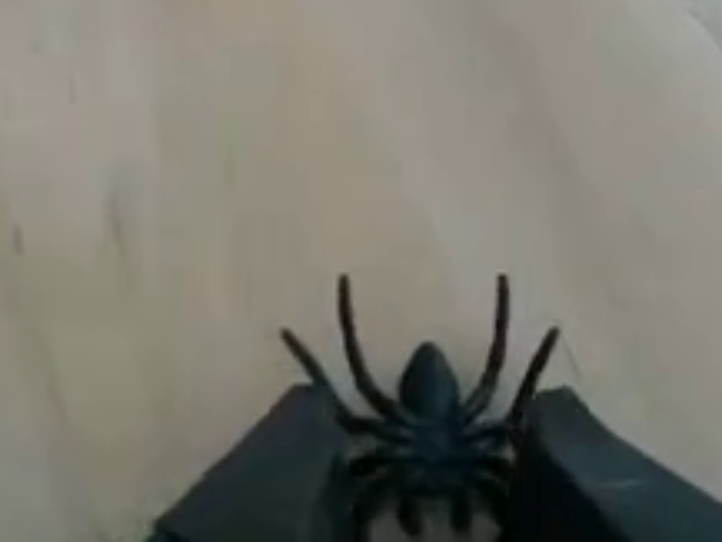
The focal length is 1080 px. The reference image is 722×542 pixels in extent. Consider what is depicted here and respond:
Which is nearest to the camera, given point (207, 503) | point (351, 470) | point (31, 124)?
point (207, 503)

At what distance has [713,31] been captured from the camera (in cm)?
12.8

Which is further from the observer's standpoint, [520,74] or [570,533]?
[520,74]

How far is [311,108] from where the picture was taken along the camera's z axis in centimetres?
12.3

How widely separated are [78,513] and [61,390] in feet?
0.04

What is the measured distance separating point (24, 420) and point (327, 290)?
0.03m

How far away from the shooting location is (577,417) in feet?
0.33

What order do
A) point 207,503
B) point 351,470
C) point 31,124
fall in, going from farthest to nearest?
point 31,124 > point 351,470 > point 207,503

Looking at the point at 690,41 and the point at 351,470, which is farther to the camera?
the point at 690,41

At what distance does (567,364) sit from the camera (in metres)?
0.11

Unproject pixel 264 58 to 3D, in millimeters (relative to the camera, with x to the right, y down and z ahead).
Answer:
(-11, -25, 126)

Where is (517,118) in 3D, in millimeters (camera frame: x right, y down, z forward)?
(17, -17, 122)

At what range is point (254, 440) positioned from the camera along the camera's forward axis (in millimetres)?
93

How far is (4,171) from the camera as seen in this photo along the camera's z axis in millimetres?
119

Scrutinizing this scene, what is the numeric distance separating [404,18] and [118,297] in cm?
4.7

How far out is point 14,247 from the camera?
0.11 m

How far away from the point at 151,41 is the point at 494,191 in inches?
1.73

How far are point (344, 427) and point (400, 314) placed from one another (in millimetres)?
14

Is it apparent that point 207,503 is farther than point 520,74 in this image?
No

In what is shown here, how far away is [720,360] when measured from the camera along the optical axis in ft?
0.36

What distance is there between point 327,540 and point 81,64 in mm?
66

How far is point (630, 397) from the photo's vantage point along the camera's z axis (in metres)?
0.11

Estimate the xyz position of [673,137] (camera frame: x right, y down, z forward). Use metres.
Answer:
(0.035, -0.015, 0.121)
